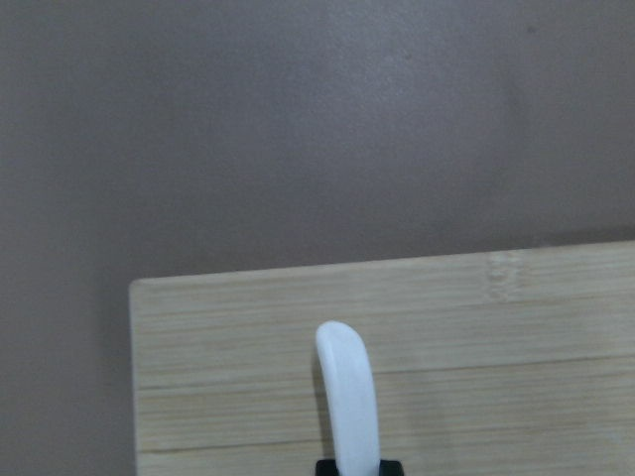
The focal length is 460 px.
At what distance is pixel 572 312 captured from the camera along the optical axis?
0.172 m

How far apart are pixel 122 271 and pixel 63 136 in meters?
0.066

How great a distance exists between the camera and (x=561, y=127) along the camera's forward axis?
0.646 ft

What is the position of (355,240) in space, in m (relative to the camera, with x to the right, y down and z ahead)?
(0.016, 0.002, 0.194)

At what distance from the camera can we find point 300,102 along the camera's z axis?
201mm

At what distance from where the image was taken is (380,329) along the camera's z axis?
0.569ft

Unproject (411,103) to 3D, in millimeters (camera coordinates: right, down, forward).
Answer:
(40, -58, 200)

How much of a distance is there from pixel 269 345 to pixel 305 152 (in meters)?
0.083

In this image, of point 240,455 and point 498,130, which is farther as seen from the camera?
point 498,130

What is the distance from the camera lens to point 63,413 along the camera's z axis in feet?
0.625

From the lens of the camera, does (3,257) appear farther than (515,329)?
Yes

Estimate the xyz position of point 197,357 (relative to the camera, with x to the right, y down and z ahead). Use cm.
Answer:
(-4.6, 4.6, 17.4)

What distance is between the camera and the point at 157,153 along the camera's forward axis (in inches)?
7.90

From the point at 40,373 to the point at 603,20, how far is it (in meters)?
0.287

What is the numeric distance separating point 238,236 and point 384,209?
6.3 centimetres

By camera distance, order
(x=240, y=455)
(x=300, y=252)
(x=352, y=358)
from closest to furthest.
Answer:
(x=352, y=358)
(x=240, y=455)
(x=300, y=252)

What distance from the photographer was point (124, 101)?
0.203 metres

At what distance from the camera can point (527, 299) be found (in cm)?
17.3

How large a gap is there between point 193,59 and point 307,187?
7.7 centimetres

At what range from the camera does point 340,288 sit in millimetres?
176

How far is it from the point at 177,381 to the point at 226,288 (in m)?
0.039

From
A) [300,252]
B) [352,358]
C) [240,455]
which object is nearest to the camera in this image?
[352,358]

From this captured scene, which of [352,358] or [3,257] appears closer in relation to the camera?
[352,358]
